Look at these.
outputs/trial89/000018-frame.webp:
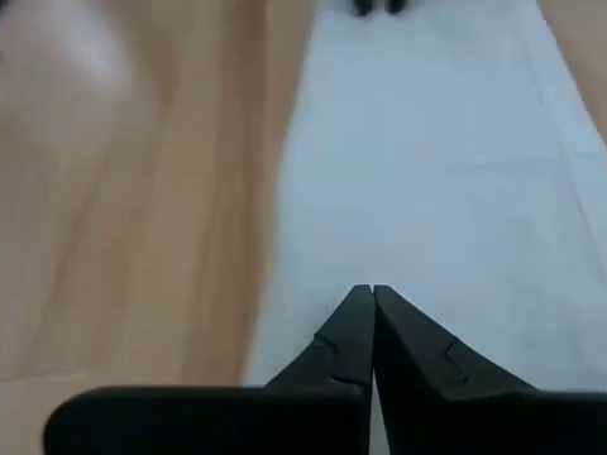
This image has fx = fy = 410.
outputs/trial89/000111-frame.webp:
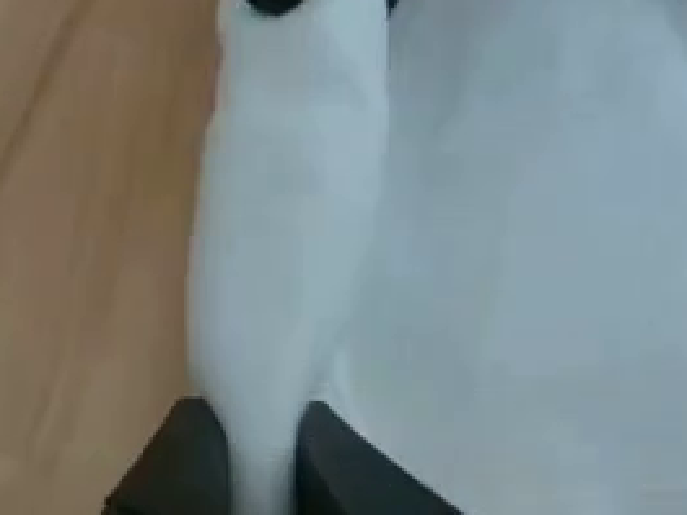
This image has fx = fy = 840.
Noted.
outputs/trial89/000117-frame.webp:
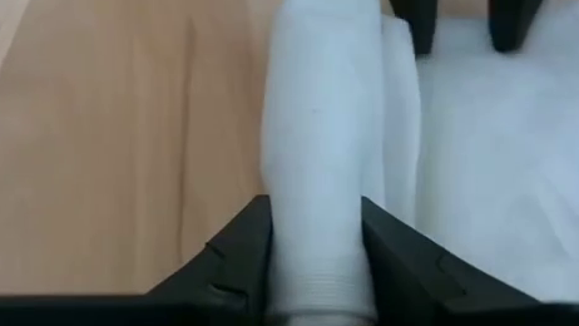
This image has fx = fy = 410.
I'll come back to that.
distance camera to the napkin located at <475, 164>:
5.0 inches.
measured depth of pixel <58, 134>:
5.0 inches.
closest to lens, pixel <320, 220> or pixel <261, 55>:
Pixel <320, 220>.
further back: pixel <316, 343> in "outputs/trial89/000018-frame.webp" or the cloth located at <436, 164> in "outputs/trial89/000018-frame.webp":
The cloth located at <436, 164> in "outputs/trial89/000018-frame.webp".
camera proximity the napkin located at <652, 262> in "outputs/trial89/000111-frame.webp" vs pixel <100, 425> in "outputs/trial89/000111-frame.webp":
Pixel <100, 425> in "outputs/trial89/000111-frame.webp".
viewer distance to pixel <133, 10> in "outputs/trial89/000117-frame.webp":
6.3 inches.
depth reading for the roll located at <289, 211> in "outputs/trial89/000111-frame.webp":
4.7 inches.
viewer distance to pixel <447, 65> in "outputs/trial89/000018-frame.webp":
7.9 inches.
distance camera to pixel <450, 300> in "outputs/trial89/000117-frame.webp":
2.4 inches.
